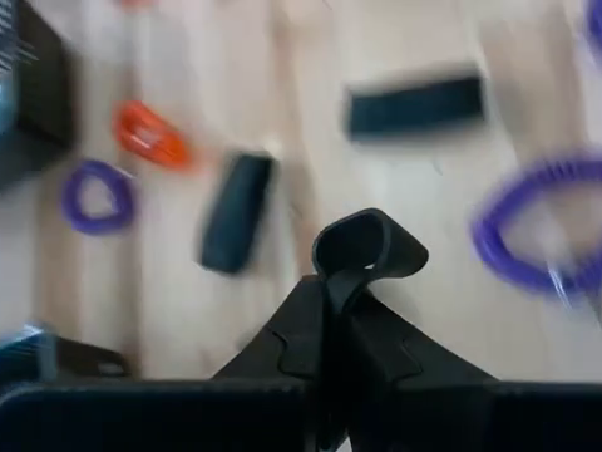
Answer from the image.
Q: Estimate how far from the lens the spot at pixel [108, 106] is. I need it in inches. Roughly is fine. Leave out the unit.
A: 10
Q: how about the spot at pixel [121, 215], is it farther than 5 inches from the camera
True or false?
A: true
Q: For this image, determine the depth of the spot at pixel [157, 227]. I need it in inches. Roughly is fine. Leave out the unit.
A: 8
